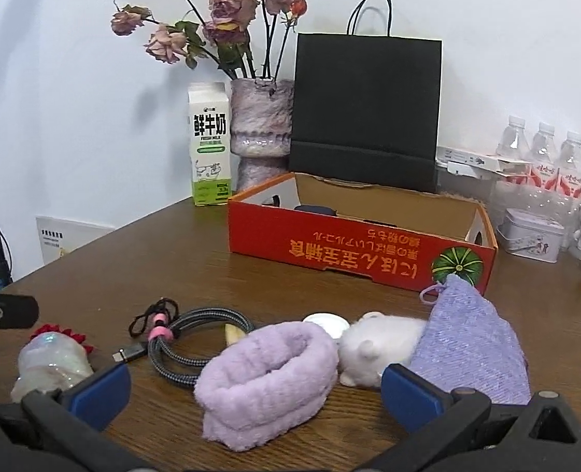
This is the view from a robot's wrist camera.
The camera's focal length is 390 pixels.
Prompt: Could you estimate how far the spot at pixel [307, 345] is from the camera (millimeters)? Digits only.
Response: 234

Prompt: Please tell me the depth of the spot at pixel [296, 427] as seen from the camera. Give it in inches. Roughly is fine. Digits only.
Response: 9

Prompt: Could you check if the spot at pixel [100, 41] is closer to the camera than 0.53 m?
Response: Nope

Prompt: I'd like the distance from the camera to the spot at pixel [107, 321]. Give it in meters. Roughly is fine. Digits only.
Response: 0.33

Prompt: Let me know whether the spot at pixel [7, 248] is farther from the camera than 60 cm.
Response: Yep

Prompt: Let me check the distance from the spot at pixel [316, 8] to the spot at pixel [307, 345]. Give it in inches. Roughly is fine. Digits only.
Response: 27

